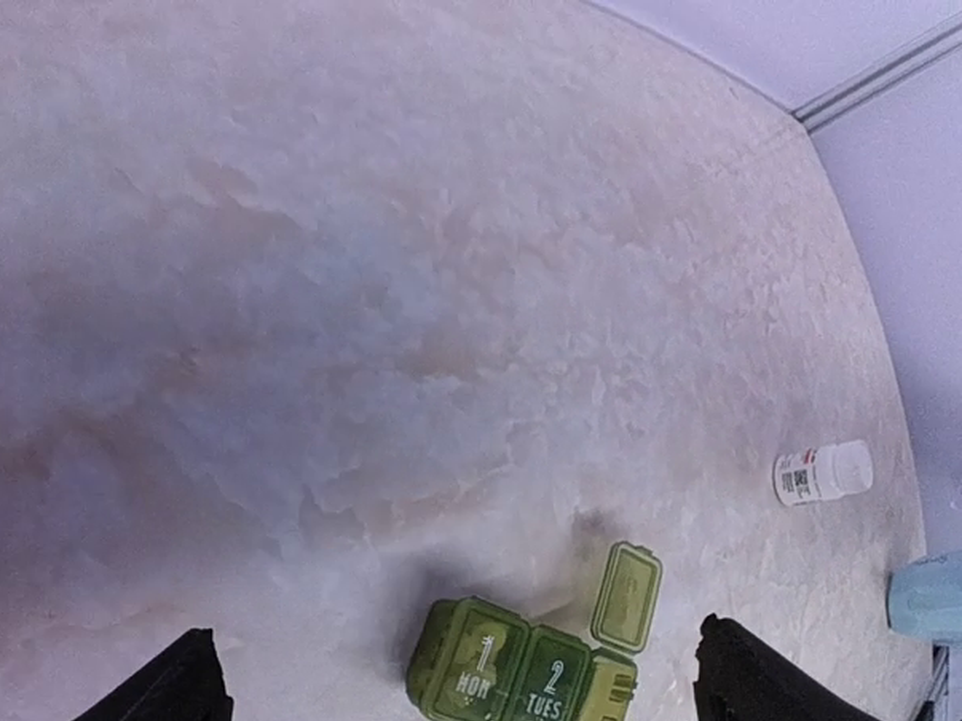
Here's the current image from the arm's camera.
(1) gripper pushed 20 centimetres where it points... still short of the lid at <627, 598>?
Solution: No.
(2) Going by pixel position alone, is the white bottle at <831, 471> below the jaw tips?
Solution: No.
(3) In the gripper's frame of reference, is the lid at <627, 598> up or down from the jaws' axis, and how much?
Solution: The TCP, moving up or down in the tool frame to center on the lid at <627, 598>, needs to go 0.08 metres down.
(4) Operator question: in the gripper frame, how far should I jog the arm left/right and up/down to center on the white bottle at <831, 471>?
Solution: The gripper should go 0.22 metres right and 0.08 metres down.
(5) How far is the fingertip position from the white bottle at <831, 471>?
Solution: Distance is 0.28 metres.
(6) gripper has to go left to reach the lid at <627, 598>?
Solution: No.
